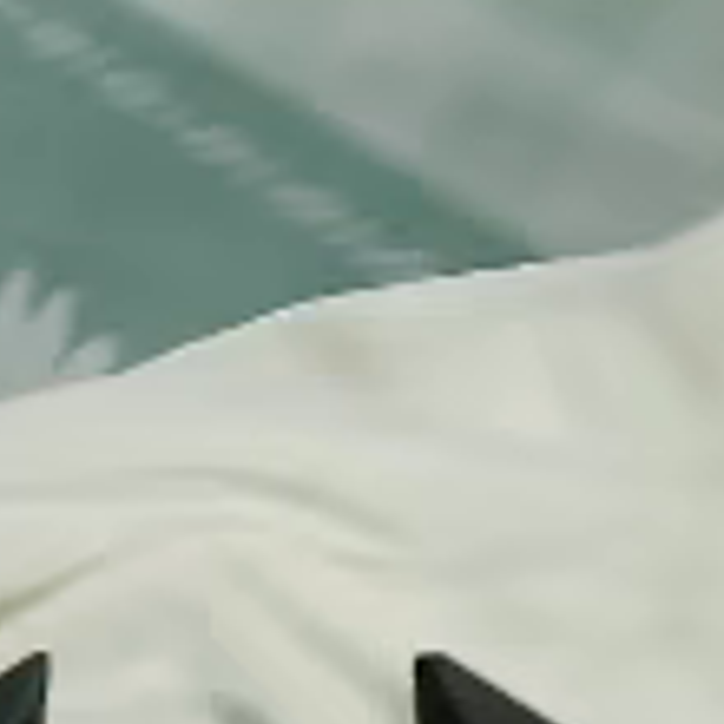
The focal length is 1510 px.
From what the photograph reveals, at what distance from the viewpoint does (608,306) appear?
0.339 m

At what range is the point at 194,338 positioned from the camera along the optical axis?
40.5cm

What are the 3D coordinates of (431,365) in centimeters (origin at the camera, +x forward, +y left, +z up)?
(35.4, -1.6, -0.1)

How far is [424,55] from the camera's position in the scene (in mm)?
365

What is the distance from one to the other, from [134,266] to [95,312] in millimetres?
19

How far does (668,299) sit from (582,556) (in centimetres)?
5.9

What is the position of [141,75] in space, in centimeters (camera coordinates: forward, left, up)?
(41.2, 6.0, 7.9)

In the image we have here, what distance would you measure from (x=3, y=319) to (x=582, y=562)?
0.195 m

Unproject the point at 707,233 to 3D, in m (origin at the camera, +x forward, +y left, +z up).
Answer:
(0.327, -0.072, 0.027)

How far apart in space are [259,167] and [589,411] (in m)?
0.111

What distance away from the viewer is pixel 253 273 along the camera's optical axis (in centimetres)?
39.4

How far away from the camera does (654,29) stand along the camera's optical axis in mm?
333

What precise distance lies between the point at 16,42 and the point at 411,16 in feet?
0.436

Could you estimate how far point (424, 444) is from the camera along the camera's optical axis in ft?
1.143

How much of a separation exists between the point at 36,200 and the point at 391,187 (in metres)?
0.117

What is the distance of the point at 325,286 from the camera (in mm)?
383

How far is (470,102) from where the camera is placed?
0.359 m

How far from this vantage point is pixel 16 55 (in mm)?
436
